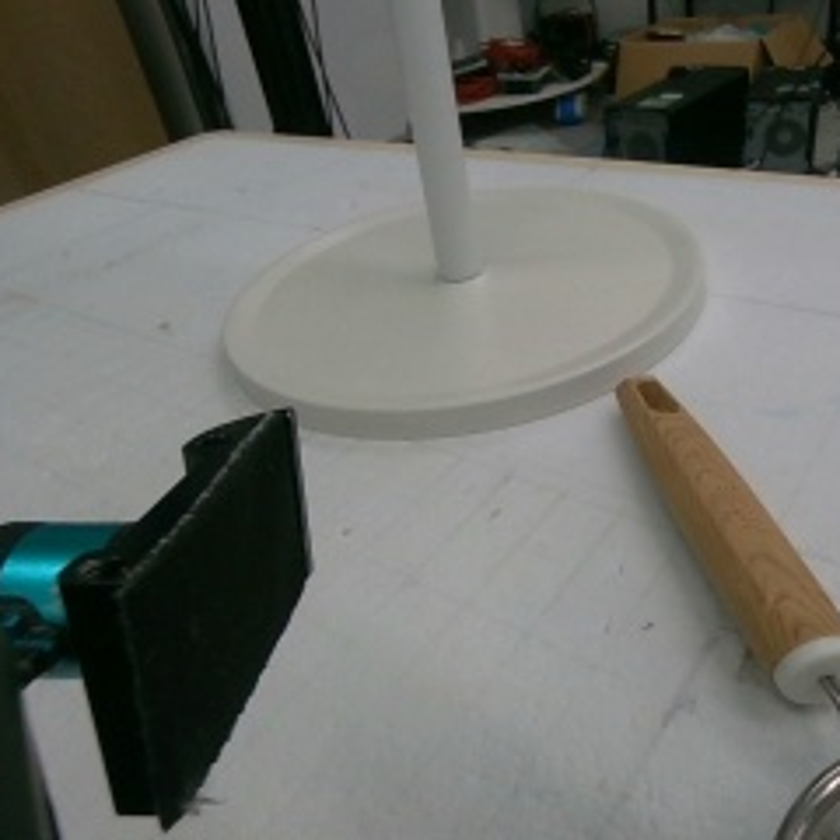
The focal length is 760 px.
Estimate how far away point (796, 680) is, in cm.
15.4
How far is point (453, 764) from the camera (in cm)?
16.0
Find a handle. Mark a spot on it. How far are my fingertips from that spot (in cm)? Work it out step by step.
Where the fingertips would meet: at (587, 463), depth: about 11.2 cm
Handle: at (792, 628), depth: about 15.6 cm
Forward = object depth - fingertip depth = 15.6 - 11.2 = 4.4 cm
Right of the fingertips: about 4.6 cm
Down from the fingertips: about 3.6 cm
Distance = sqrt(forward^2 + right^2 + down^2) = sqrt(4.4^2 + 4.6^2 + 3.6^2) = 7.3 cm
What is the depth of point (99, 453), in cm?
27.7
